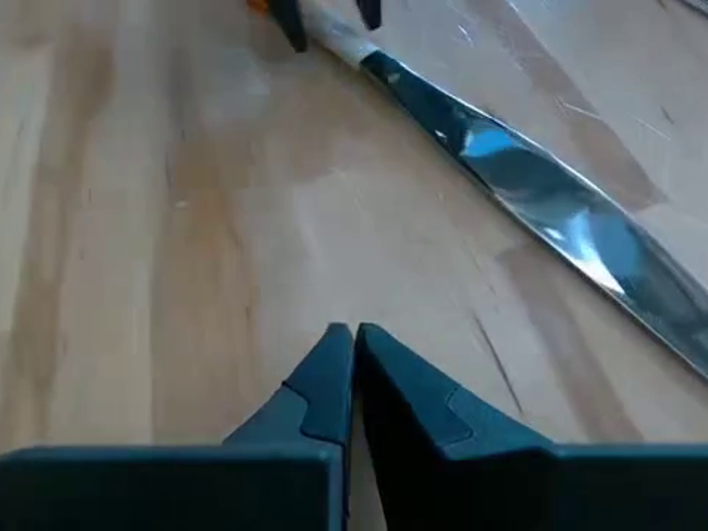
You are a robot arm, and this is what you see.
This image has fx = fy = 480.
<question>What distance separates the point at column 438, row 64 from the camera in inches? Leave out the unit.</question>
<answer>6.0</answer>
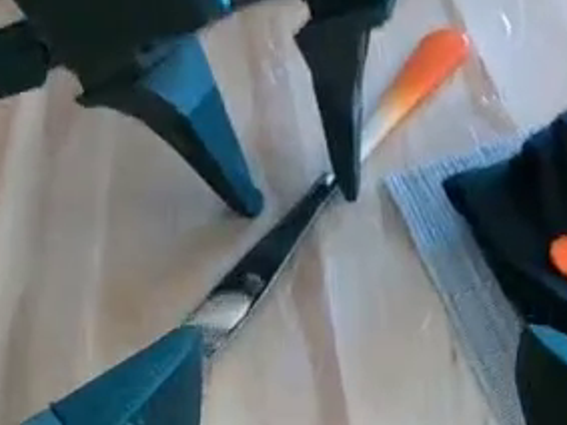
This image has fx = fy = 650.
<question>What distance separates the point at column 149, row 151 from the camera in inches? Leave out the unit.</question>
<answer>11.8</answer>
